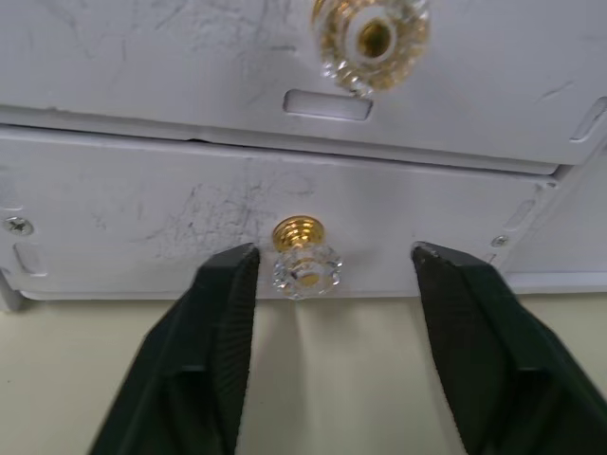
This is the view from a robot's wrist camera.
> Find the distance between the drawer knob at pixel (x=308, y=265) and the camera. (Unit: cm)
approximately 8.5 cm
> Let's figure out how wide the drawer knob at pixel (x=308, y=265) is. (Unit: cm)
approximately 1.4 cm
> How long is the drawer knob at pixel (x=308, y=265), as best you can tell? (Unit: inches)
approximately 0.8 in
